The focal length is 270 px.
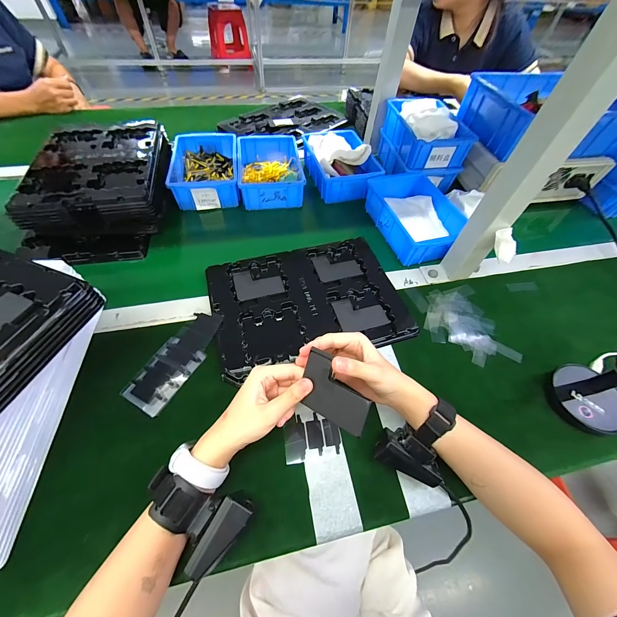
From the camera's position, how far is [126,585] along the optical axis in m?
0.229

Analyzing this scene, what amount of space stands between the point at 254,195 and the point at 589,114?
49.1cm

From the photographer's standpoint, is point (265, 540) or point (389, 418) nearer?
point (265, 540)

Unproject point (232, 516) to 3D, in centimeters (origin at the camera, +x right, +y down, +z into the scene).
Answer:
(-7.3, 19.9, 26.2)

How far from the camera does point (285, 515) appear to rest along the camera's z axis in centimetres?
30.0

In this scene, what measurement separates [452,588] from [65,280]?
136.4cm

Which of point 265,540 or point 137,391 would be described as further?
point 137,391

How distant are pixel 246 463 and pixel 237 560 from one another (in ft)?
0.279

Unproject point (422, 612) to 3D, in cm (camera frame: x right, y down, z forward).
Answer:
(18.7, 49.7, 44.8)

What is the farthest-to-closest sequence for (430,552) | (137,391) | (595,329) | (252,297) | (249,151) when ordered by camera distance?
(430,552)
(249,151)
(595,329)
(252,297)
(137,391)

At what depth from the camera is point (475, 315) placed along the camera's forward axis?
1.541 ft

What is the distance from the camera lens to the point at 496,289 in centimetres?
50.9

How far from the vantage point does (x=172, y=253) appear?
0.622 metres

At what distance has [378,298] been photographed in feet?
1.495

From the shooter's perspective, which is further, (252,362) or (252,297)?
(252,297)

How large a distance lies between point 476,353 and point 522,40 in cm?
117.1

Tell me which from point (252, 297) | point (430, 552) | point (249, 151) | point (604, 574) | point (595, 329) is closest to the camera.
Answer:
point (604, 574)

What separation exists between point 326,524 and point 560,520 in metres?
0.233

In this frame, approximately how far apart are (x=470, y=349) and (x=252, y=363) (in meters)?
0.336

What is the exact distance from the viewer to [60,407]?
1.139 ft

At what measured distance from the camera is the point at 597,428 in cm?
36.6

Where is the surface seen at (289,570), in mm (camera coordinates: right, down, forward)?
(-28, 371, 388)

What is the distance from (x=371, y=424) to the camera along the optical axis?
35.4 centimetres
